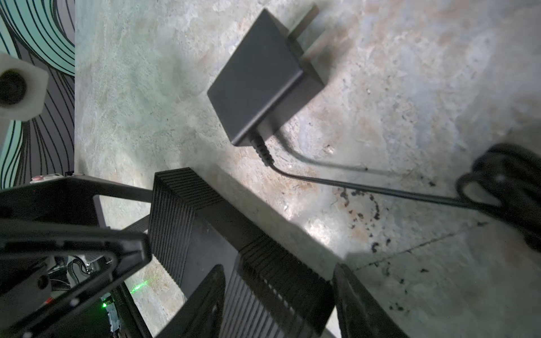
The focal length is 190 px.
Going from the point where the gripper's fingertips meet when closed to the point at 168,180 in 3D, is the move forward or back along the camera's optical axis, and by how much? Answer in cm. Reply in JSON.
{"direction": "forward", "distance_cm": 4.2}

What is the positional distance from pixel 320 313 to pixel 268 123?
0.087 meters

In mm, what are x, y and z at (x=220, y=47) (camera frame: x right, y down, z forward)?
(-40, -76, 131)

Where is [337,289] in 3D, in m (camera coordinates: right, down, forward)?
(0.027, 0.053, 0.087)

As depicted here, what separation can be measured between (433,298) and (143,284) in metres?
0.298

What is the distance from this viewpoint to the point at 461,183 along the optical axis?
70 millimetres

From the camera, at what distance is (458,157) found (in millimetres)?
70

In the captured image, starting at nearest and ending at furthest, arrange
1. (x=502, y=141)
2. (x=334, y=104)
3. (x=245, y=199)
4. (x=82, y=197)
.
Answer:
(x=502, y=141) < (x=334, y=104) < (x=245, y=199) < (x=82, y=197)

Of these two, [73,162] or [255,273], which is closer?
[255,273]

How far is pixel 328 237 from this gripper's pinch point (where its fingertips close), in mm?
32

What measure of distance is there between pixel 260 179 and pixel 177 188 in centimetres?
5.9

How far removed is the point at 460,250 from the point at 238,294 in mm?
100

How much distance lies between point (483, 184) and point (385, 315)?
0.173ft

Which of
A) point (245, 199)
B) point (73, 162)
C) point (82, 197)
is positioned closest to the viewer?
point (245, 199)

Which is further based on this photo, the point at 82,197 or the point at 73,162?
the point at 73,162

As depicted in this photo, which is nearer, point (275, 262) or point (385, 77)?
point (385, 77)

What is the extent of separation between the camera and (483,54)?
0.064m

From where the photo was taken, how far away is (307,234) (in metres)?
0.106

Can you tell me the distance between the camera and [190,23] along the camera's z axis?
146 millimetres

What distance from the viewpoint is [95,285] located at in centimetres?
8.8

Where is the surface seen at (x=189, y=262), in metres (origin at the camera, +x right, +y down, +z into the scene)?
(-0.058, 0.059, 0.123)

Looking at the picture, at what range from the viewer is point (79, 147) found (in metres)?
0.344

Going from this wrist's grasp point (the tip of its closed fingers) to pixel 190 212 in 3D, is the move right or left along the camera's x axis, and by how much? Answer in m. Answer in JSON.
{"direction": "left", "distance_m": 0.053}

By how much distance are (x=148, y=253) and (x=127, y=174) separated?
7.41 inches

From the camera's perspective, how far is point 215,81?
0.323 ft

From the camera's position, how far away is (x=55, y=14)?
31.4 centimetres

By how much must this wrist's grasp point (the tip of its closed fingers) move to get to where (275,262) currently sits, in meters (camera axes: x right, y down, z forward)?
(0.000, -0.002, 0.008)
